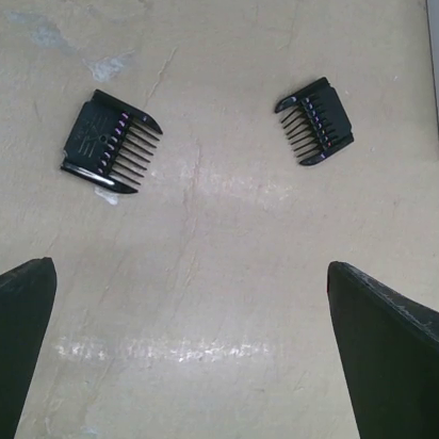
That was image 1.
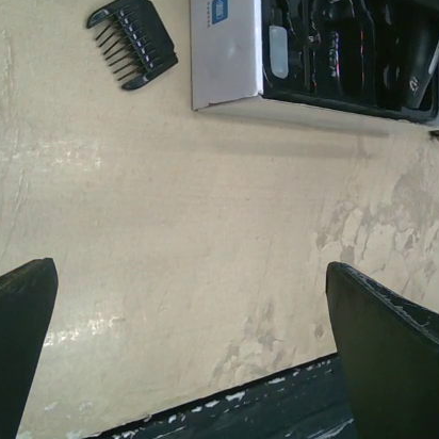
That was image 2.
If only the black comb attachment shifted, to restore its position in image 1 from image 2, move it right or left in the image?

right

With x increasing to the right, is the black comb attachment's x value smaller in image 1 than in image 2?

no

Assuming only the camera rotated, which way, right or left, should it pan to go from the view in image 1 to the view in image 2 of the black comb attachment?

right

